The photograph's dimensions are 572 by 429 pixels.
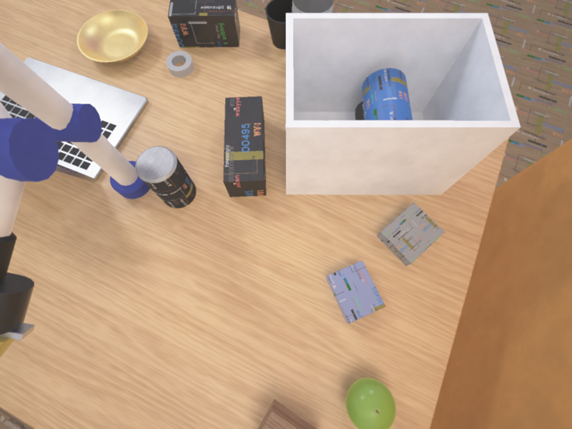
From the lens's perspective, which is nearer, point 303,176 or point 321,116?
point 303,176

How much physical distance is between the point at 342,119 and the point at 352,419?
537 millimetres

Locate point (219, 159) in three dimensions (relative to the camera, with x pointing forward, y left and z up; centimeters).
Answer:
(63.6, 13.5, 11.2)

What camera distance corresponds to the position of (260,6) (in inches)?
77.37

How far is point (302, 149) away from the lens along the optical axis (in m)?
0.45

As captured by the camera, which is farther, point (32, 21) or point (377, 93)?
point (32, 21)

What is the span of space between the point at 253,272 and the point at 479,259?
0.66m

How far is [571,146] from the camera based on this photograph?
0.69 meters

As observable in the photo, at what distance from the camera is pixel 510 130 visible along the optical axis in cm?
40.8

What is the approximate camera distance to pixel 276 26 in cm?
66.9

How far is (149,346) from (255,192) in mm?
317

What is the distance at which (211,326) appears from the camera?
1.739 ft

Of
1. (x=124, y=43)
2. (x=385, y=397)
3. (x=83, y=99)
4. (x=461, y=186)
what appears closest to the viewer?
(x=385, y=397)

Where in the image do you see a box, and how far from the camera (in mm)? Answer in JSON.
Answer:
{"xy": [354, 292], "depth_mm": 523}

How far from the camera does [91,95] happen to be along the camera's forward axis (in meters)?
0.68

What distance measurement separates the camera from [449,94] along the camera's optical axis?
55.9cm

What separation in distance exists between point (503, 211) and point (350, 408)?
699 millimetres

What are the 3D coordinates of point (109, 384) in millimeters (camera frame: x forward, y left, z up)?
(501, 281, -271)
